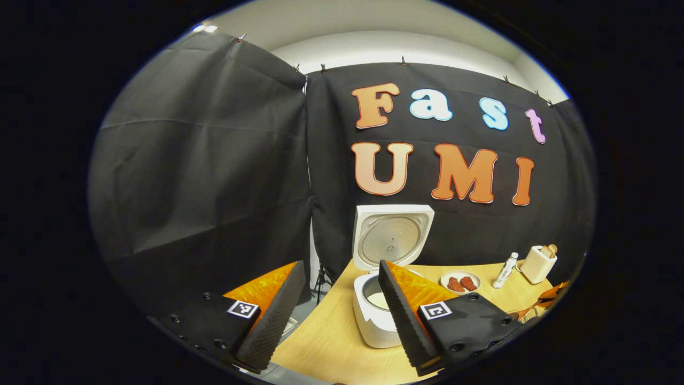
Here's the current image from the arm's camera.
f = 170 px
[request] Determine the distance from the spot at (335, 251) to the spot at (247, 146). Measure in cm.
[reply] ~84.8cm
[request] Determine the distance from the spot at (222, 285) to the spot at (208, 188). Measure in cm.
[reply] ~41.9cm
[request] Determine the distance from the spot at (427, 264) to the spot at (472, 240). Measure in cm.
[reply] ~29.7cm
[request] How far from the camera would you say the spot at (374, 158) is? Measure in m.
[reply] ~0.858m
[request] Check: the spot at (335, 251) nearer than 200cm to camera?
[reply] Yes
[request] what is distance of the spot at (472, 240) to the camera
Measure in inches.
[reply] ~27.4in
